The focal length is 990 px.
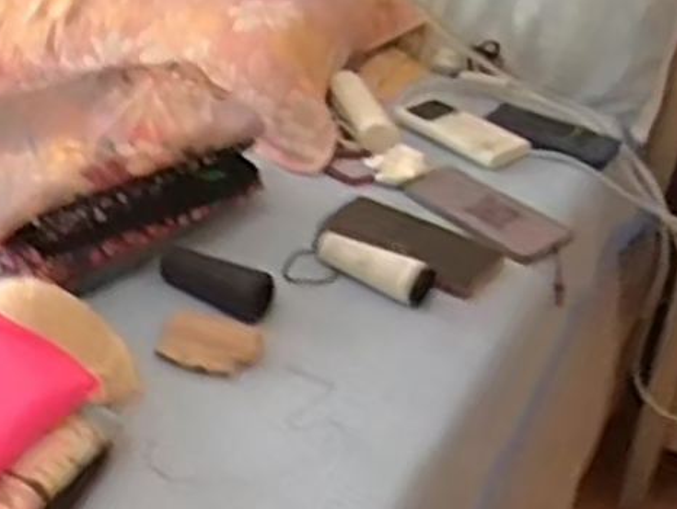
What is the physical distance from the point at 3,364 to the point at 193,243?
29.2 cm

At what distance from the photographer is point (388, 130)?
1.128 m

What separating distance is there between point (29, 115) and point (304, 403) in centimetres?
36.3

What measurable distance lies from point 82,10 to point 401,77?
41.9 cm

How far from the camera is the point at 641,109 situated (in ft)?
4.189

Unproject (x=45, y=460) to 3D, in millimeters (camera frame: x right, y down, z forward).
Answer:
(-187, 132, 620)

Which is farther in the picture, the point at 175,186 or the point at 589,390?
the point at 589,390

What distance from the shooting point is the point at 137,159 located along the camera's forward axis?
0.855m

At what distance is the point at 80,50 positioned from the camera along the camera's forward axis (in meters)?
1.133

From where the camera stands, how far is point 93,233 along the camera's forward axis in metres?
0.817

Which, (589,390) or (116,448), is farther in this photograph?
(589,390)

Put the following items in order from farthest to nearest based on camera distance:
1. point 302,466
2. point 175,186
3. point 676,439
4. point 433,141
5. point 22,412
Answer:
point 676,439 > point 433,141 > point 175,186 > point 302,466 > point 22,412

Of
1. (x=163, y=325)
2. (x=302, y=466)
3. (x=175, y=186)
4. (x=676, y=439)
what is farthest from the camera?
(x=676, y=439)

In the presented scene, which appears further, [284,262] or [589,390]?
[589,390]

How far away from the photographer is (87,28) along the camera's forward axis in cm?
115.5

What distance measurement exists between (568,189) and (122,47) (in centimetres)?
51.6

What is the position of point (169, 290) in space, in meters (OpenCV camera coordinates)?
(-0.147, 0.031, 0.852)

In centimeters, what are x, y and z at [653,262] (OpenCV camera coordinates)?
(36.2, 0.7, 124.1)

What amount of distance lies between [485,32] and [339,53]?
230 millimetres

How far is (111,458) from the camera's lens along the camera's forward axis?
0.683 meters

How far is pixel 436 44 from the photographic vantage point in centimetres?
128.1

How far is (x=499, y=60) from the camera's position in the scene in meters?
1.304

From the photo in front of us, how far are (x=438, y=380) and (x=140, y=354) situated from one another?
240 millimetres
